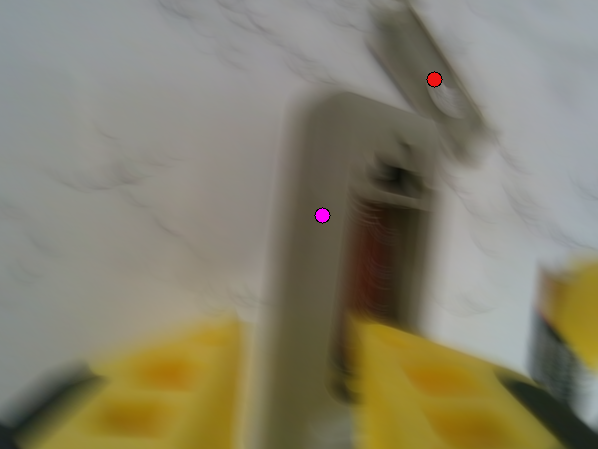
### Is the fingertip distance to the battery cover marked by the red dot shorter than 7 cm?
Nope.

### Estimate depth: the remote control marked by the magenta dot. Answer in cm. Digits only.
8.8

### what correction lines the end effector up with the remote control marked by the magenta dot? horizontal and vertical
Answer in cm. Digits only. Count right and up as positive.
(0.5, 3.1)

